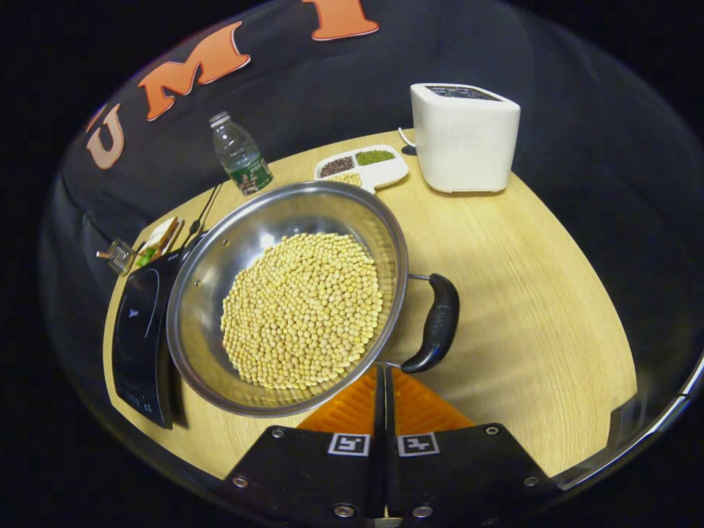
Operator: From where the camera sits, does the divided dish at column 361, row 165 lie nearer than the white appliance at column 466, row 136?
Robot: nope
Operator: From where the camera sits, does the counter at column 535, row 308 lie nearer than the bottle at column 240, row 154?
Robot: yep
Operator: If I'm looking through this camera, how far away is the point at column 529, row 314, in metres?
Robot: about 0.173 m
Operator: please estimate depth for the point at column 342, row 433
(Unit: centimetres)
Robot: about 7.1 cm
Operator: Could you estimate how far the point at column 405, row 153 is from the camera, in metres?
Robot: about 0.418 m
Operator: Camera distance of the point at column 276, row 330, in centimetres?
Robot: about 23.0 cm
